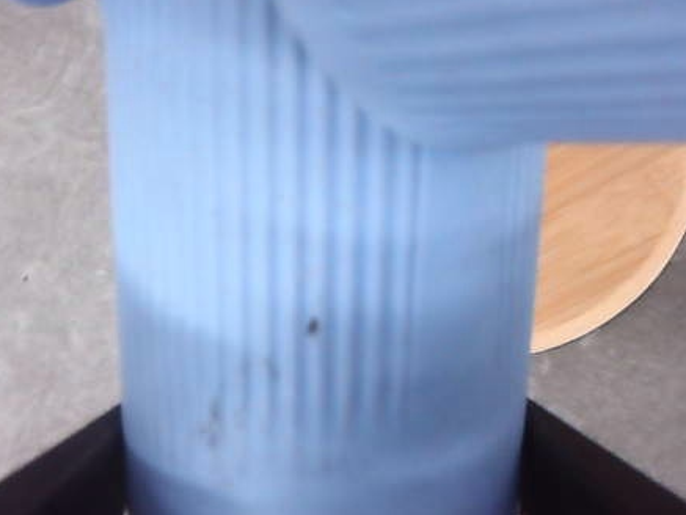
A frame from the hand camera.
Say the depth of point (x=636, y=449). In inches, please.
Its depth is about 9.4 in.
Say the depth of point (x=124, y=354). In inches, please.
Its depth is about 3.7 in.
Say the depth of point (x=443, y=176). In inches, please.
Its depth is about 3.1 in.
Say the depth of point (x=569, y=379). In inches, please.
Its depth is about 9.8 in.
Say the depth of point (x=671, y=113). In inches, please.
Its depth is about 2.5 in.
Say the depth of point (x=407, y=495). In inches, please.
Its depth is about 3.4 in.
